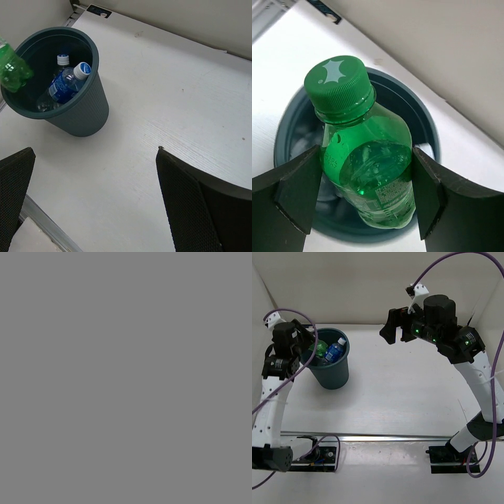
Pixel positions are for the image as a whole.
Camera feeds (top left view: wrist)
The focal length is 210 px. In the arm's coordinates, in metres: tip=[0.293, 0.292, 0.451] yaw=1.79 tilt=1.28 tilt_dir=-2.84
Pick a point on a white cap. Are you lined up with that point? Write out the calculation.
White cap: at (60, 60)
Spot straight below the gripper: (144, 194)
Gap right in the picture ≈ -0.177 m
Gap up in the picture ≈ 0.317 m
Picture right, in the arm's axes = (cos(yaw), sin(yaw)) = (cos(1.79), sin(1.79)) = (-0.217, 0.976)
Picture up, in the arm's axes = (-sin(yaw), cos(yaw)) = (-0.976, -0.217)
Move = gap right × picture right + gap up × picture up = -0.177 × (-0.217, 0.976) + 0.317 × (-0.976, -0.217) = (-0.271, -0.242) m
New position = tip + move = (0.293, 0.292) + (-0.271, -0.242) = (0.022, 0.050) m
Distance to move = √((-0.271)² + (-0.242)²) = 0.363 m
Lined up (within 0.02 m)? 0.363 ≥ 0.02, so no
